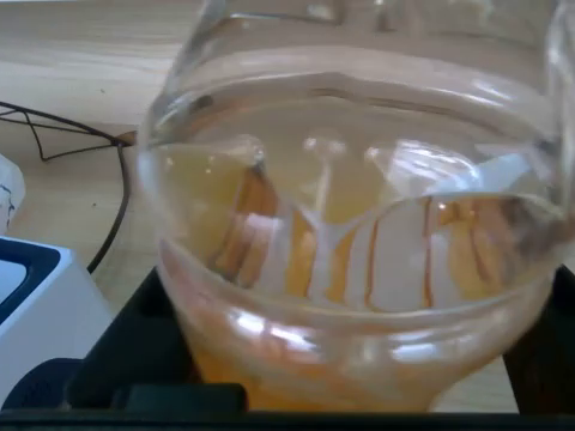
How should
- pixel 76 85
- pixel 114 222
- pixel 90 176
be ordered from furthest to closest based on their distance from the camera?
pixel 76 85, pixel 90 176, pixel 114 222

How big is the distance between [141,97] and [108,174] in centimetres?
13.0

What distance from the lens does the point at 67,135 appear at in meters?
0.529

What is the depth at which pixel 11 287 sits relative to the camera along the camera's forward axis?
206 mm

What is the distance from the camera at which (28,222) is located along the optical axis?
1.255 feet

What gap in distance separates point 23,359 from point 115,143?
36.0cm

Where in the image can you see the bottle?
(361, 240)

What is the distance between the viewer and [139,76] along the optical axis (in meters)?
0.503

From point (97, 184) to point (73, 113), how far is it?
197mm

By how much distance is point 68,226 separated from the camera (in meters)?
0.368

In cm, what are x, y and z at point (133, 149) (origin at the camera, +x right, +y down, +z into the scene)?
(-18.0, -7.8, 48.3)

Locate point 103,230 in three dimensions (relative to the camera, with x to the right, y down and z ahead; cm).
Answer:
(-15.9, 1.3, 35.9)

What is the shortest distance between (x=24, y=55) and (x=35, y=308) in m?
0.461

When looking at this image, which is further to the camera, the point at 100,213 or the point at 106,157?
the point at 106,157

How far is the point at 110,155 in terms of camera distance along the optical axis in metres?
0.483

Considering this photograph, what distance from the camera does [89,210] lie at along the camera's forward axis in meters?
0.389

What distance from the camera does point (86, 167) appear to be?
0.463 metres

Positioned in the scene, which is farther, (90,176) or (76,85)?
(76,85)
